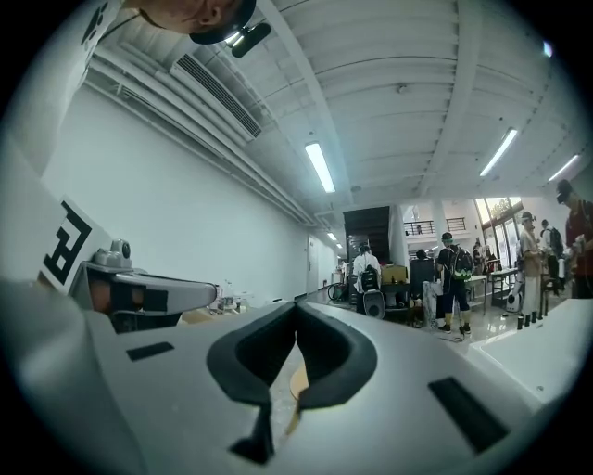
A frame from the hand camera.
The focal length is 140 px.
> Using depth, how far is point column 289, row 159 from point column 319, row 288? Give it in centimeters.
469.0 cm
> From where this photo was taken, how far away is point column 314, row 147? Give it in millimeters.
1461 mm
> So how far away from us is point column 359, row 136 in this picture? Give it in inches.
61.8 in
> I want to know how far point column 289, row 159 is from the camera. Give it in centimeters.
209.7 cm
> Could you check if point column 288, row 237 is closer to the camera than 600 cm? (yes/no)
yes
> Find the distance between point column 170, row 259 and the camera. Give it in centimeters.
113.2 cm
